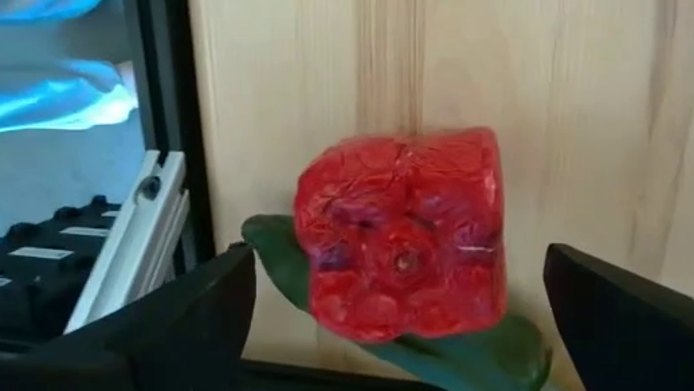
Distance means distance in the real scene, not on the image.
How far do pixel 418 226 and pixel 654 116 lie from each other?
3.52 inches

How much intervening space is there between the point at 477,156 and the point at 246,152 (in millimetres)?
99

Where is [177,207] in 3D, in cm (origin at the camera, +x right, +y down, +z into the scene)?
(-7.2, 0.5, 18.7)

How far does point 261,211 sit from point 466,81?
9.3 cm

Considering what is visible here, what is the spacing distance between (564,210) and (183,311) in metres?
0.127

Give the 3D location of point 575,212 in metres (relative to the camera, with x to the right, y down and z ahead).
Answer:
(0.078, 0.006, 0.145)

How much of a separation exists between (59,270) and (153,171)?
0.135 meters

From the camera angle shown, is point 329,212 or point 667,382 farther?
point 329,212

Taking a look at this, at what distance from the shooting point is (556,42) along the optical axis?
0.135m

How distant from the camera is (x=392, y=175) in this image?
0.349 feet

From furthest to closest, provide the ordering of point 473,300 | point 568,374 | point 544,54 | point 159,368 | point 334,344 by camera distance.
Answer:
point 334,344 → point 568,374 → point 544,54 → point 473,300 → point 159,368

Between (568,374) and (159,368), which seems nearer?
(159,368)

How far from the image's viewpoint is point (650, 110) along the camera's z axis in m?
0.132

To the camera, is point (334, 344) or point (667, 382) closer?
point (667, 382)

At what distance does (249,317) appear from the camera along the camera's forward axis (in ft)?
0.327

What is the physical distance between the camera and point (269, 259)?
163 millimetres

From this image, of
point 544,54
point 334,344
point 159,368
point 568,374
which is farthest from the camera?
point 334,344

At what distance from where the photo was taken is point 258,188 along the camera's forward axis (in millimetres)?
175

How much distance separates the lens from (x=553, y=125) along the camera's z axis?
0.140 m

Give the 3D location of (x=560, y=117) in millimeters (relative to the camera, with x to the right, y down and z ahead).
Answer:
(70, -26, 139)

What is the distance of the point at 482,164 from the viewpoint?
4.07 inches

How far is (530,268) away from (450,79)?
0.073 m

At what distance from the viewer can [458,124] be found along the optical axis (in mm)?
149
